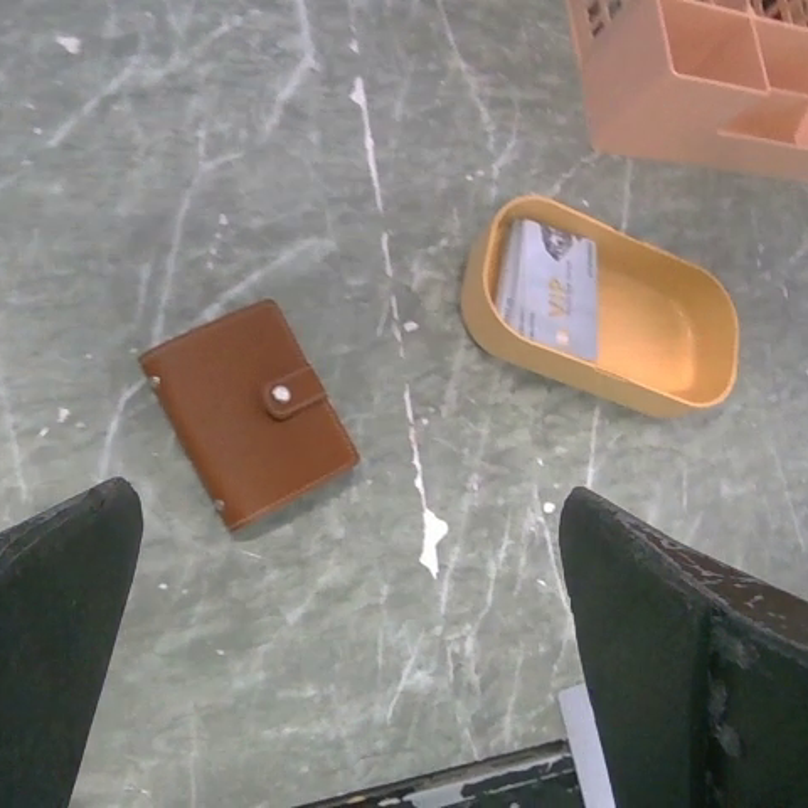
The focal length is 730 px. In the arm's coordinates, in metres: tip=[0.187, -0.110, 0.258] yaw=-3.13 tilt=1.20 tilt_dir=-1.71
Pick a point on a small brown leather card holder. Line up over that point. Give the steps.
Small brown leather card holder: at (263, 438)
Where the gripper would land: (191, 566)
Error right in the picture ≈ 0.029 m
Error up in the picture ≈ 0.067 m
Picture right, in the arm's axes = (cos(yaw), sin(yaw)) = (cos(-3.13), sin(-3.13)) = (-1.000, -0.012)
Picture up, in the arm's axes = (-sin(yaw), cos(yaw)) = (0.012, -1.000)
Move = error right × picture right + error up × picture up = 0.029 × (-1.000, -0.012) + 0.067 × (0.012, -1.000) = (-0.028, -0.067) m
Goal = tip + move = (0.187, -0.110) + (-0.028, -0.067) = (0.159, -0.177) m
Length of the move = √((-0.028)² + (-0.067)²) = 0.073 m
Already lined up (within 0.02 m)? 0.073 ≥ 0.02, so no
